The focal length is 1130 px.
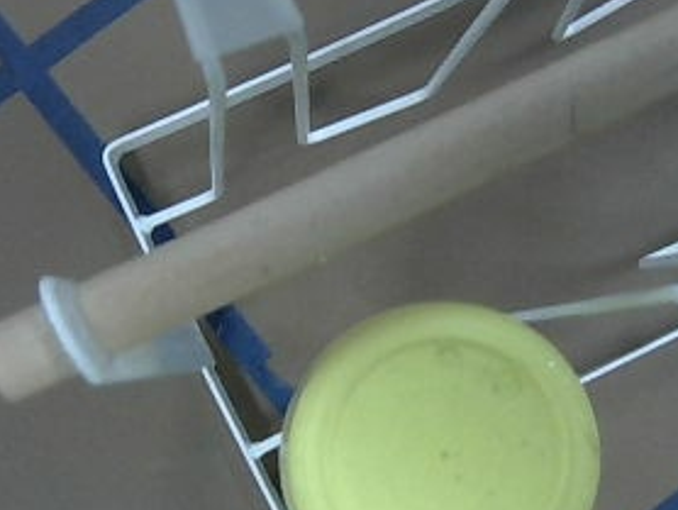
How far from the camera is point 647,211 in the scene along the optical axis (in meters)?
0.36

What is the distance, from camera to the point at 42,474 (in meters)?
0.35

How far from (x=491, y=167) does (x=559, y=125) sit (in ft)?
0.04

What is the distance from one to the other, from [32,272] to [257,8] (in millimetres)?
180

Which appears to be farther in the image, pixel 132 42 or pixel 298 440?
pixel 132 42

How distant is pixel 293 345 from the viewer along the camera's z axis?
355mm

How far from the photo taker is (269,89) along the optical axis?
0.36 m

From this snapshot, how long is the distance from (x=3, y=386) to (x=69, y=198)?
18.2 cm

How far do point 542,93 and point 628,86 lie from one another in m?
0.01

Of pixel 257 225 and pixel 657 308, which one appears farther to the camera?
pixel 657 308

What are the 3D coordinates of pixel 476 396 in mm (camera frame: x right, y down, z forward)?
(24, 25, 199)

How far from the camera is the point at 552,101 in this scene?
7.29 inches

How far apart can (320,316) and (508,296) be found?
59 mm

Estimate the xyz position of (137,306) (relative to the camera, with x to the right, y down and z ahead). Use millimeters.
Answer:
(-32, 8, 186)

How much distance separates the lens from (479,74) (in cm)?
36.1

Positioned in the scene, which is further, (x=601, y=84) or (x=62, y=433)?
(x=62, y=433)

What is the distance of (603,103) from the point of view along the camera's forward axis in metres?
0.19

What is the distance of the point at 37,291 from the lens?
360 millimetres

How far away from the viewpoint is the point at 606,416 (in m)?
0.35

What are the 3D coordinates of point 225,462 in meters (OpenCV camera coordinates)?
(-0.035, 0.065, 0.354)

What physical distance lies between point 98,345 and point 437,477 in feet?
0.20
